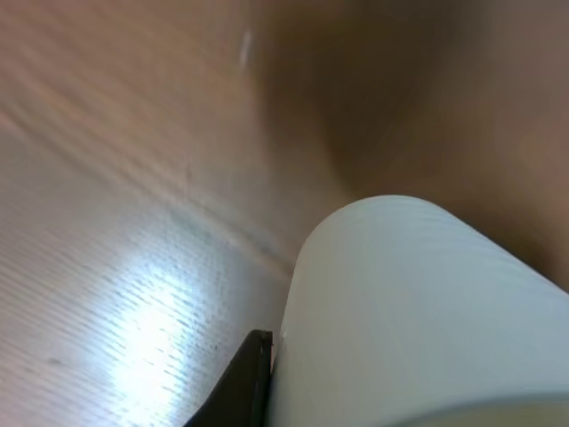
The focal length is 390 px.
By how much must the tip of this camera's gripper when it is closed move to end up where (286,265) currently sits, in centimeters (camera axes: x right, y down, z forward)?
(0.5, -0.5, 12.1)

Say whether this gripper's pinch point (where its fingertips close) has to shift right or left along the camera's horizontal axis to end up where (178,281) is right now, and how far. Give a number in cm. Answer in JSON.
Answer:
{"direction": "left", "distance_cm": 5.4}

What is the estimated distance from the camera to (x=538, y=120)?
0.216 meters

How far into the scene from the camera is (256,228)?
210 millimetres

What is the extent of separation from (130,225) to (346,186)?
0.388ft

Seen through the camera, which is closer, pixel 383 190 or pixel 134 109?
pixel 134 109

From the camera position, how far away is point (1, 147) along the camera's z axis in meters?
0.189

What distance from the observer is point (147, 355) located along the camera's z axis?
21.7 centimetres

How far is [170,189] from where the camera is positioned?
7.94 inches

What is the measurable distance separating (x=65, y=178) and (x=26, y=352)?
4.05 inches

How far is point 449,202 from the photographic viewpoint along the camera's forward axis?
21.9 centimetres

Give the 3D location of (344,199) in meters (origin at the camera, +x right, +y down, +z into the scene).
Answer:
(0.033, -0.007, 0.212)

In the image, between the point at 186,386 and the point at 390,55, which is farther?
the point at 186,386

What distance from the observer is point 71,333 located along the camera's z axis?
210 mm

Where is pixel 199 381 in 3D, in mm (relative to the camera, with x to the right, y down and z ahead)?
(-50, 99, 223)

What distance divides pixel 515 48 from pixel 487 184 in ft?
0.240

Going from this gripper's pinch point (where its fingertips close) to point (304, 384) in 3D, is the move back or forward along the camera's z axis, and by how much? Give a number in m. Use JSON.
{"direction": "back", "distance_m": 0.028}

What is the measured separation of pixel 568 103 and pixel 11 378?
0.348 metres

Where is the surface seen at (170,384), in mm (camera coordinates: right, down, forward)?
(-67, 100, 222)

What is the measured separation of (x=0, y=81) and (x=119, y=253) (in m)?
0.103

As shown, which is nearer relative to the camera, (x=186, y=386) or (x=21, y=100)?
(x=21, y=100)

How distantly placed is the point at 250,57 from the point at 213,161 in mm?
56

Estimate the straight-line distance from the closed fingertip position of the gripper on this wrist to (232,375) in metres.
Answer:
0.025

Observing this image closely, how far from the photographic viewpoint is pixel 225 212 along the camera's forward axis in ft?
0.679

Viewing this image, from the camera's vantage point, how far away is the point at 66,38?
184mm
